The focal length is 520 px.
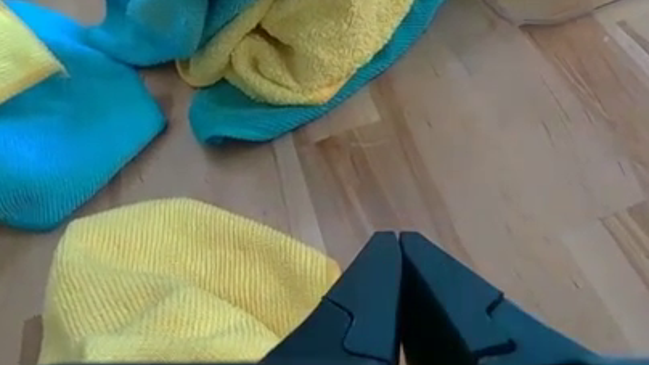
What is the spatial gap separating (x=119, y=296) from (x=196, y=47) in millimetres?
134

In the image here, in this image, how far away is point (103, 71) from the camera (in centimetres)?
30.3

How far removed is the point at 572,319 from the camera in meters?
0.180

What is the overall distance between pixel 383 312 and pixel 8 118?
25.3cm

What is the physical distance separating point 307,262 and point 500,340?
141 millimetres

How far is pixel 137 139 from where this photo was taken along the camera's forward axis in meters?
0.273

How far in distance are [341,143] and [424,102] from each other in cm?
4.7

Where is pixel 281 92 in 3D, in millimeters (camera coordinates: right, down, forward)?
(-20, -44, 257)

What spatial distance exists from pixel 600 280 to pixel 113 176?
8.89 inches

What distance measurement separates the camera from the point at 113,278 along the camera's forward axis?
187mm

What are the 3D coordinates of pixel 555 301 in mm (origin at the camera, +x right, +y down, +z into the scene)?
(84, 43, 186)

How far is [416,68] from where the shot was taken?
0.270m

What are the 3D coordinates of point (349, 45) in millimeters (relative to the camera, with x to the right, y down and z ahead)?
(12, -65, 247)

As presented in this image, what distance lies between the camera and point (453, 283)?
79mm

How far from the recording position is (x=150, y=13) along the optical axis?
11.57 inches

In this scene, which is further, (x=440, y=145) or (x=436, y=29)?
(x=436, y=29)

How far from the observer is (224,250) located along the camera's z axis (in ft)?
0.666

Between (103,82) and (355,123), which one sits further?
(103,82)

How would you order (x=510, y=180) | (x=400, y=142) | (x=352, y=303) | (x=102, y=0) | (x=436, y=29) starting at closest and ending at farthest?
(x=352, y=303) → (x=510, y=180) → (x=400, y=142) → (x=436, y=29) → (x=102, y=0)

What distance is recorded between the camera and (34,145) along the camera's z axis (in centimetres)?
25.6

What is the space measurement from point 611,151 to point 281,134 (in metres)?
0.151

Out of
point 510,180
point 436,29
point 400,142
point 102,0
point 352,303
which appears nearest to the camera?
point 352,303

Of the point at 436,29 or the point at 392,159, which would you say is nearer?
the point at 392,159
